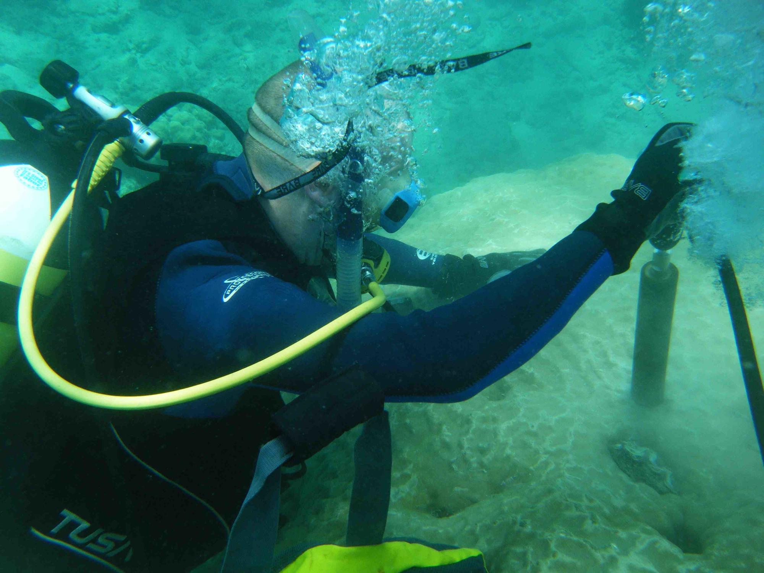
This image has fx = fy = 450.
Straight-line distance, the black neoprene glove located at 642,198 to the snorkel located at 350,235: three hundred seventy millimetres.
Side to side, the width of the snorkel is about thirty-two millimetres.
